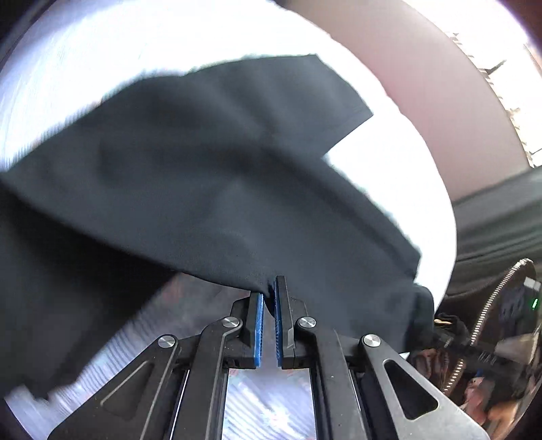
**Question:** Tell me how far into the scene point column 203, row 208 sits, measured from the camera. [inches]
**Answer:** About 6.0 in.

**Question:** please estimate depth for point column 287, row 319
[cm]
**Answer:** About 8.0 cm.

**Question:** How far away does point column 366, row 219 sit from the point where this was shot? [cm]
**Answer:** About 21.9 cm.

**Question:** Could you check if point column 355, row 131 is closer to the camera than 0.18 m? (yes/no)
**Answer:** No.

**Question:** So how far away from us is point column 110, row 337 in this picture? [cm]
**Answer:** About 11.2 cm.

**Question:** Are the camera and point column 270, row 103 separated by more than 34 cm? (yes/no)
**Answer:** No.

